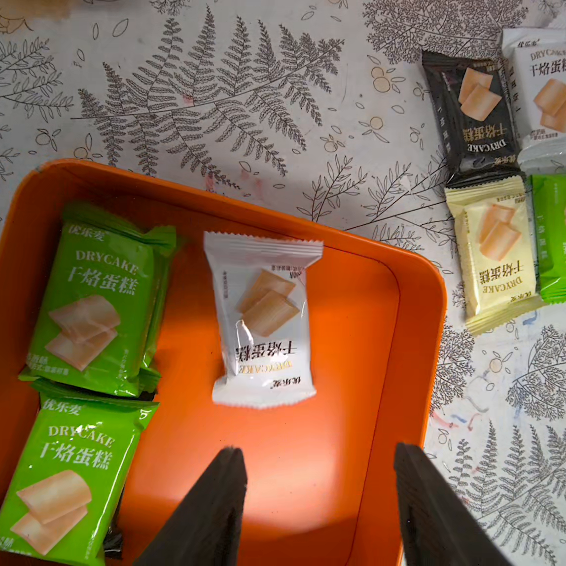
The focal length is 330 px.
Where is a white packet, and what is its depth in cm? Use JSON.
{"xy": [257, 266], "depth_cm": 16.6}
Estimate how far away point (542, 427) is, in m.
0.225
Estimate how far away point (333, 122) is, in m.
0.207
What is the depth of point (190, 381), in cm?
18.7
